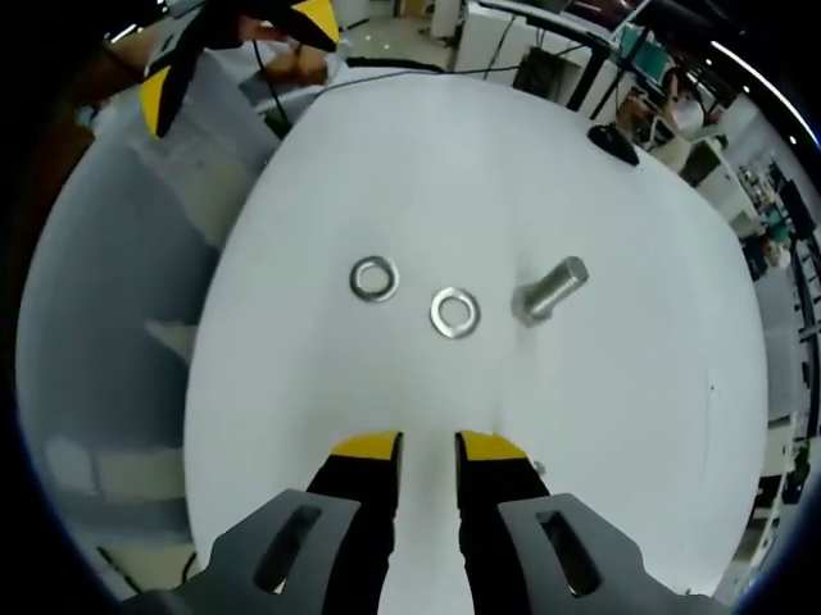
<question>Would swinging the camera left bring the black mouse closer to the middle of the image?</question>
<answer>no</answer>
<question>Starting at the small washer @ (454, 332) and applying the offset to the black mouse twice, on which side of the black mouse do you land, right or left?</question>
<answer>right</answer>
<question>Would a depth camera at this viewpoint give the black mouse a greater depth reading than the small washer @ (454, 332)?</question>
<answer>yes</answer>
